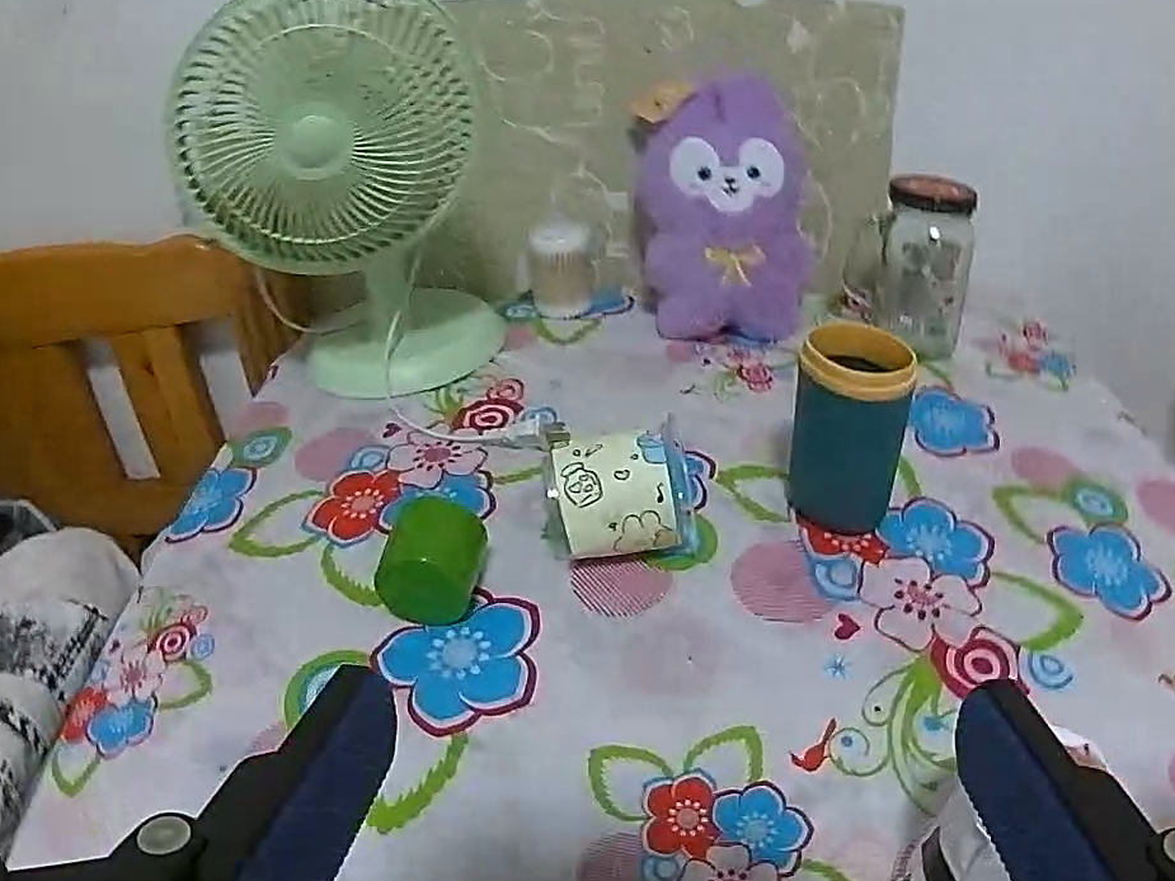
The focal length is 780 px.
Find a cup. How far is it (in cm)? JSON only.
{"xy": [855, 376], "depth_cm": 38.6}
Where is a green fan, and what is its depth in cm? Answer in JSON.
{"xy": [327, 107], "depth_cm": 41.5}
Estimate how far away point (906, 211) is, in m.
0.57
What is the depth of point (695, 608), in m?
0.40
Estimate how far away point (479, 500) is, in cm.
47.3
